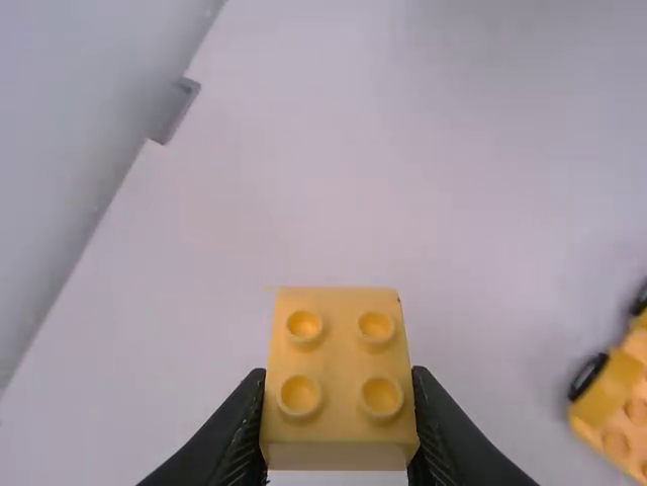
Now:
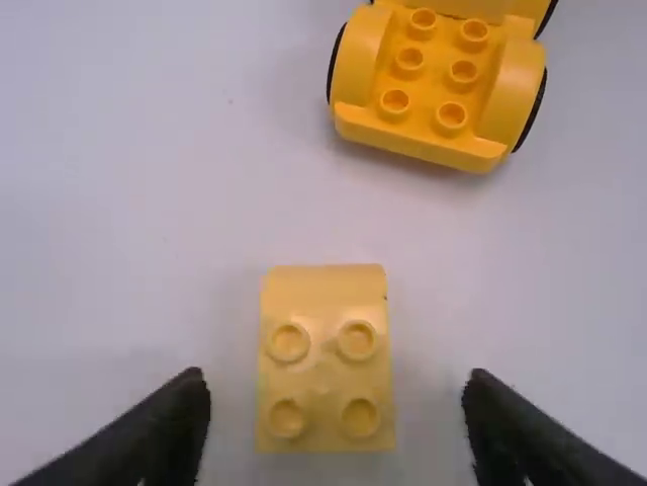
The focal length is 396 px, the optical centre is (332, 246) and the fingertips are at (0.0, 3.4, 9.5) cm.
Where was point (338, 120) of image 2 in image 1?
[572, 424]
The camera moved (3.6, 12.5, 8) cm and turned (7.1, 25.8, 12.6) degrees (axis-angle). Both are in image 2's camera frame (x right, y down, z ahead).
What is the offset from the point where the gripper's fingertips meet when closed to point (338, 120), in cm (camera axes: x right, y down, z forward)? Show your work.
Same point in image 1: (572, 424)
Lens distortion: small
Without the rotation = (572, 424) rotated by (-7.1, -25.8, -12.6) degrees = (409, 418)
Parallax in y = 418 − 120 = 298 px
Pixels from centre = 418 − 246 = 172 px
Depth = (focal length × move down − pixels from centre × move ahead) ÷ parallax = (396 × 12.5 − 172 × 8) ÷ 298 = (4950 − 1376) ÷ 298 = 3574 ÷ 298 = 12.0 cm
Right of the camera = (x − centre x) × depth ÷ focal length = (338 − 332) × 12.0 ÷ 396 = 0.2 cm
Down from the camera = (y − centre y) × depth ÷ focal length = (120 − 246) × 12.0 ÷ 396 = -3.8 cm
From the fingertips = (right, down, depth) − fingertips = (0.2, -3.8, 12.0) − (0.0, 3.4, 9.5) = (0.2, -7.2, 2.5) cm
Between the fingers? no
